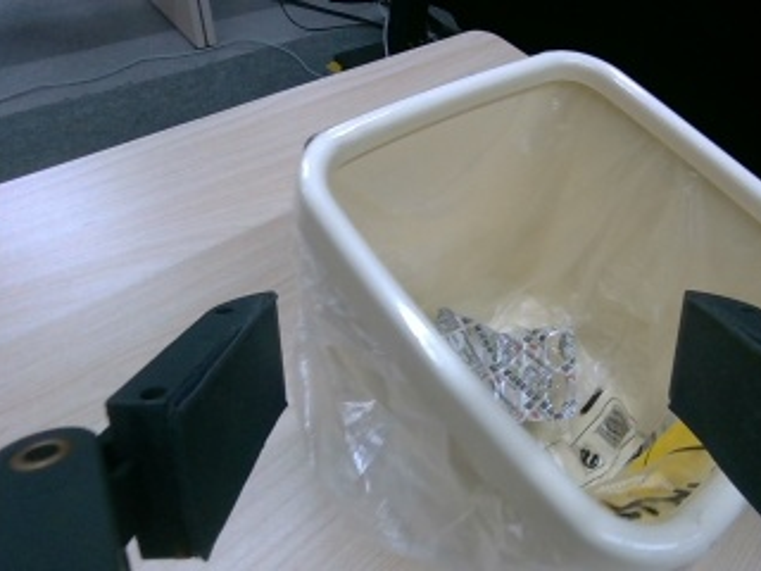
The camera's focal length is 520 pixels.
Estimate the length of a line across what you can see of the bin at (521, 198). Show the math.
Real size ≈ 23.1 cm
Opposite edges: (367, 530), (684, 123)
Apparent size = √((684 − 367)² + (530 − 123)²) = 516 px
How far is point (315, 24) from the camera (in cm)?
177.7
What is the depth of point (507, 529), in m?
0.138
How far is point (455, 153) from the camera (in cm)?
22.5
